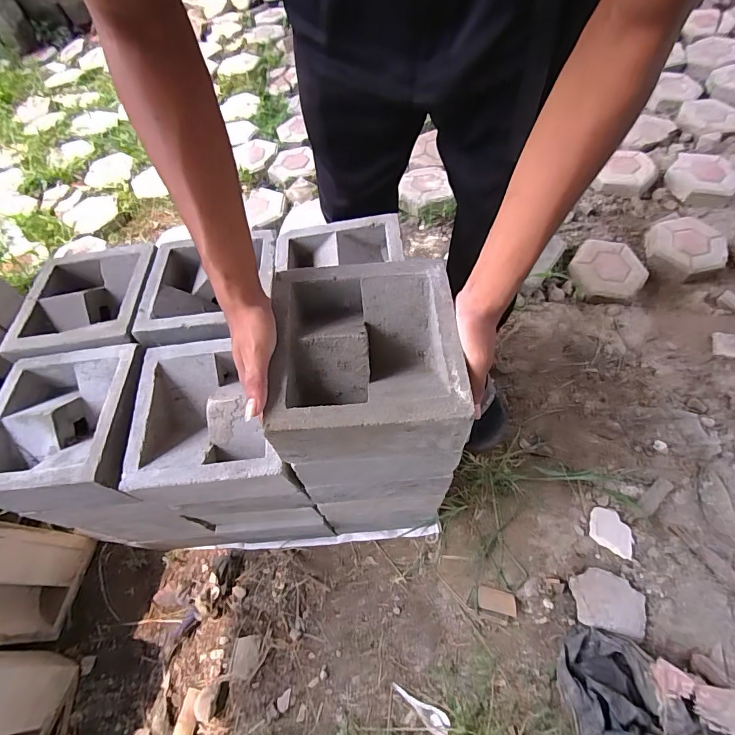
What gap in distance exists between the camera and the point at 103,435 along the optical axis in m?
0.511

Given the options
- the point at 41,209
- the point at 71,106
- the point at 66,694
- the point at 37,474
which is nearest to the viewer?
the point at 37,474

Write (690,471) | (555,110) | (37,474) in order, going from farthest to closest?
(690,471) → (37,474) → (555,110)

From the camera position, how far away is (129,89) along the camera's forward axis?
35.4 cm

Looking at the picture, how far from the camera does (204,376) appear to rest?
0.578m

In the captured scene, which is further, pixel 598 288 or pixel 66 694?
pixel 598 288

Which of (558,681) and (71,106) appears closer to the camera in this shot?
(558,681)

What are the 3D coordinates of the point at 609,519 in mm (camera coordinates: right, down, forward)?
(512, 322, 873)

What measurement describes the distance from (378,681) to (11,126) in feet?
8.779

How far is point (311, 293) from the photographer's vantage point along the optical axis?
516 millimetres

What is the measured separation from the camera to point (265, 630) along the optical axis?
828 millimetres

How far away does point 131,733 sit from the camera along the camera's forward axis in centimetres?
75.9

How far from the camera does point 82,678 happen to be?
0.808 m

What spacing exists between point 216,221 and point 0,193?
195.6 cm

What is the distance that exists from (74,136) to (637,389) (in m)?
2.408

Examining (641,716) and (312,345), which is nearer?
(312,345)

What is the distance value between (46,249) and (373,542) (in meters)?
1.481

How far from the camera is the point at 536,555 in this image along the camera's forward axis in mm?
844

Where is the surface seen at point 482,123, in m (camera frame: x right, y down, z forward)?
(0.134, -0.284, 0.481)

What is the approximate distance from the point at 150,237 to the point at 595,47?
1.524m

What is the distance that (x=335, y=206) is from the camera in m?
0.707

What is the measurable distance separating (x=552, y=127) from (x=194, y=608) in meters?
0.973

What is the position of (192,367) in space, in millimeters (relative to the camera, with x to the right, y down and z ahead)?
(-246, 0, 579)
